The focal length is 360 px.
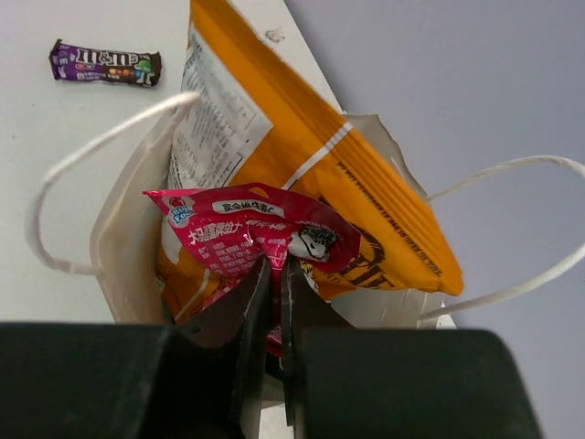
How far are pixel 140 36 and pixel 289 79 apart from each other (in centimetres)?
48.9

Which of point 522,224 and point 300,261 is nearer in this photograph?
point 300,261

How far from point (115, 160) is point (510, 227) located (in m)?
0.48

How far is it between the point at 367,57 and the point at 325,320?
0.50 metres

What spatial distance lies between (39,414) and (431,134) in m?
0.49

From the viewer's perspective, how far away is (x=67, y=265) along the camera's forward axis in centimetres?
38.7

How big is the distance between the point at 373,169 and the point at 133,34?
518mm

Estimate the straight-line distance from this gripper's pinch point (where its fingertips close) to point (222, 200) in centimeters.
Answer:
3.8

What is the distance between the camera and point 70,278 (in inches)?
15.26

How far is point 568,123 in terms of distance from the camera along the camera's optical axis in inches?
12.62

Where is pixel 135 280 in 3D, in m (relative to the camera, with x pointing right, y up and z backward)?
(-0.091, -0.032, -0.207)

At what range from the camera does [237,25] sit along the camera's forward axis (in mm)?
121

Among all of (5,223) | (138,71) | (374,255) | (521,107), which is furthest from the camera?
(138,71)

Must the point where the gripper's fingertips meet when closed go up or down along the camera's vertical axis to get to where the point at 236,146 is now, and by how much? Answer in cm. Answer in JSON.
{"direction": "up", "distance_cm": 4.8}

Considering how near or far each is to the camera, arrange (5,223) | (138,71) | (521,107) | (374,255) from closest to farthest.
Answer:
(374,255), (521,107), (5,223), (138,71)

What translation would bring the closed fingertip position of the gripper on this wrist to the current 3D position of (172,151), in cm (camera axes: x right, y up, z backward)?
(-5.8, 5.6, -4.1)

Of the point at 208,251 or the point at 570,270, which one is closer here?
the point at 208,251

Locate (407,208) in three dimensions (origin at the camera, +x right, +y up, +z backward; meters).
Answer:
(0.039, 0.006, -0.121)

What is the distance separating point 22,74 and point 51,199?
16.9 centimetres

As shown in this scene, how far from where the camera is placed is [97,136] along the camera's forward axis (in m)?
0.44

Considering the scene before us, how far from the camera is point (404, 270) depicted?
13.3 cm

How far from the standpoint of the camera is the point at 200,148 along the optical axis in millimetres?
168

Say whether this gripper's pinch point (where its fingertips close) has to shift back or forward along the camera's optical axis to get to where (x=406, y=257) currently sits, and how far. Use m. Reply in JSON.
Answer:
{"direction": "back", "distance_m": 0.020}

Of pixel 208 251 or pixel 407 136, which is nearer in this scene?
pixel 208 251

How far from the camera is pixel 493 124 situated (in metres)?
0.38

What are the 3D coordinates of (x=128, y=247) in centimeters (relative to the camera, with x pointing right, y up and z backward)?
(-9.4, -1.3, -20.4)

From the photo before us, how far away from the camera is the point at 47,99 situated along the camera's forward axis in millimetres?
436
